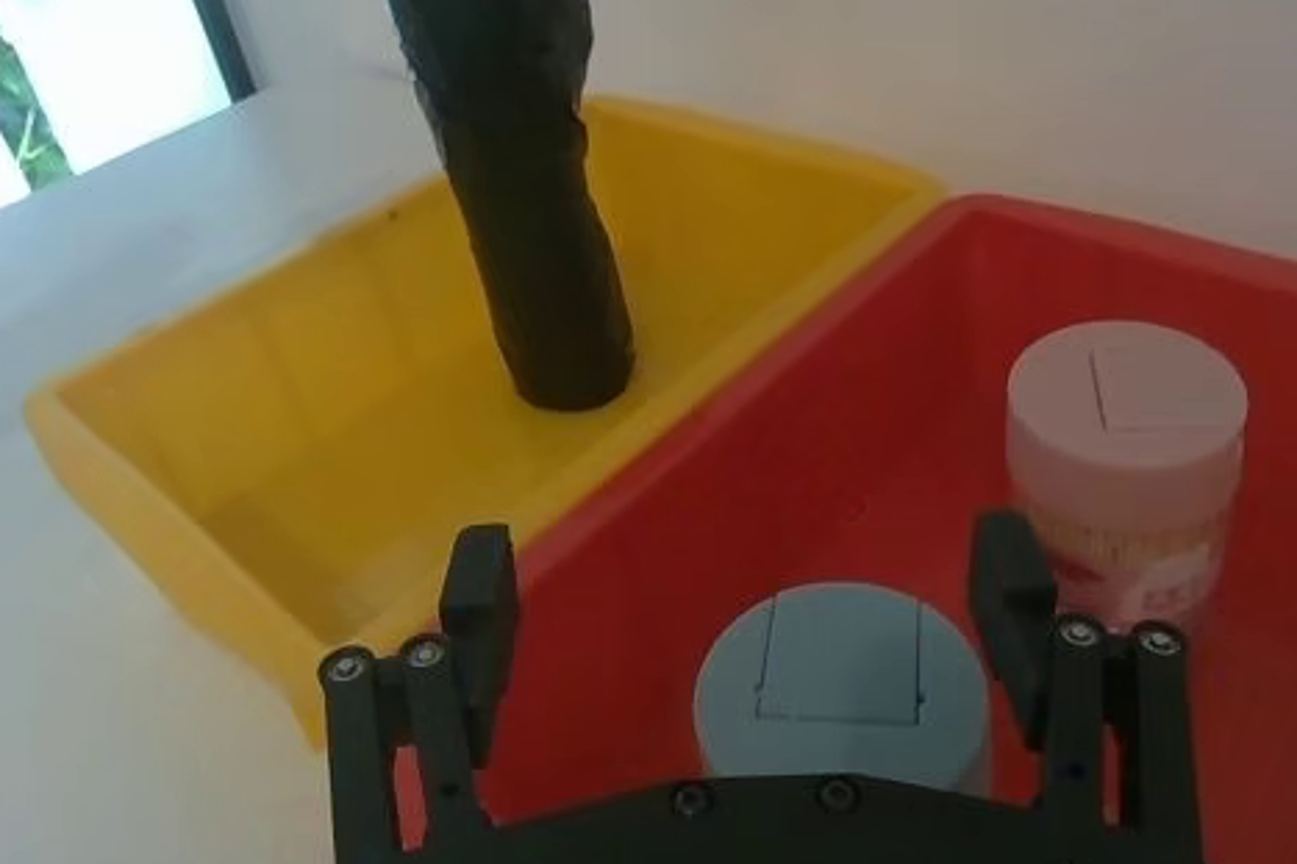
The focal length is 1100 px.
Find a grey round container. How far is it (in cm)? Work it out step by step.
Pixel: (831, 679)
Edges: (699, 672), (988, 693)
Span in the image = √((988 - 699)² + (693 - 672)²) = 290 px
Real span ≈ 4.9 cm
Depth = focal length · real span / span in the image = 1100 · 4.9 / 290 = 18.6 cm
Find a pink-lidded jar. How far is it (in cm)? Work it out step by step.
Pixel: (1126, 412)
Edges: (1012, 475), (1240, 475)
Span in the image = 1240 - 1012 = 228 px
Real span ≈ 4.6 cm
Depth = focal length · real span / span in the image = 1100 · 4.6 / 228 = 22.2 cm
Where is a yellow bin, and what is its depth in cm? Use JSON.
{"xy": [287, 448], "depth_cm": 38.7}
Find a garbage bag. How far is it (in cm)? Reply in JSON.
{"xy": [490, 9], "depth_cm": 30.7}
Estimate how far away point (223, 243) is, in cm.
54.4
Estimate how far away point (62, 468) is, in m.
0.293
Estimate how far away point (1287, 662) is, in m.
0.268
